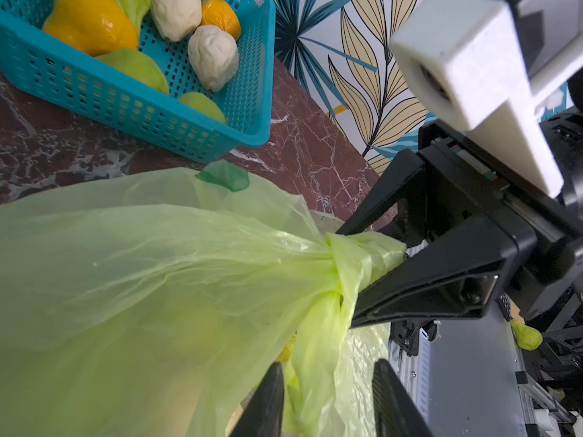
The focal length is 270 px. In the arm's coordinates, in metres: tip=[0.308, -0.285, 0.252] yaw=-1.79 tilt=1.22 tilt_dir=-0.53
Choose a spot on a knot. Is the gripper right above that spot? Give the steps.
Knot: pixel (337, 270)
Spot straight below the gripper: (158, 406)
Gap right in the image ≈ 0.008 m
Gap up in the image ≈ 0.041 m
Image right, in the arm's axes = (cos(yaw), sin(yaw)) = (cos(-1.79), sin(-1.79)) = (-0.217, -0.976)
Image up, in the arm's axes = (-sin(yaw), cos(yaw)) = (0.976, -0.217)
Move = gap right × image right + gap up × image up = 0.008 × (-0.217, -0.976) + 0.041 × (0.976, -0.217) = (0.038, -0.017) m
Goal = tip + move = (0.308, -0.285) + (0.038, -0.017) = (0.346, -0.302) m
Distance to move = √(0.038² + (-0.017)²) = 0.042 m
Lined up (within 0.02 m)? 0.042 ≥ 0.02, so no
